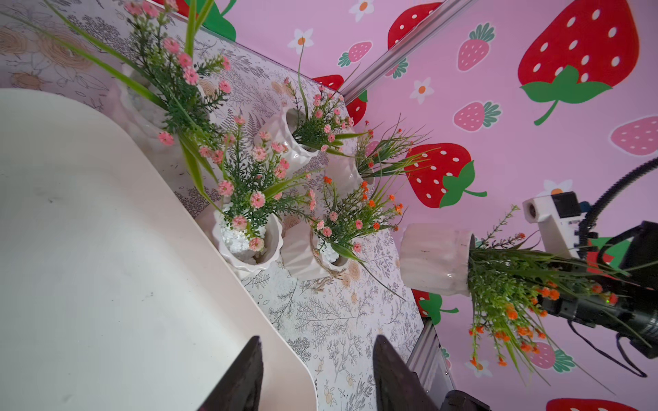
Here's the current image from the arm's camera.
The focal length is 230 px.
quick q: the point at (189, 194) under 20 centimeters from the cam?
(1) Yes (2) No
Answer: (2)
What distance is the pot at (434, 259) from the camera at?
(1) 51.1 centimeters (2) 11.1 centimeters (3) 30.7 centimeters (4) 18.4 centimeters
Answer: (3)
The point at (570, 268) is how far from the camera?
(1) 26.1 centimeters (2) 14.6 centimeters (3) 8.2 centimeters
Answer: (1)
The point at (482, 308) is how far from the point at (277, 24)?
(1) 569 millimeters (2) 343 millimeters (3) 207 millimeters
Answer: (1)
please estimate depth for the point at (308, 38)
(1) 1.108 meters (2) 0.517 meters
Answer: (2)
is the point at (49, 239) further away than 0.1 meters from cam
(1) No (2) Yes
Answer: (2)
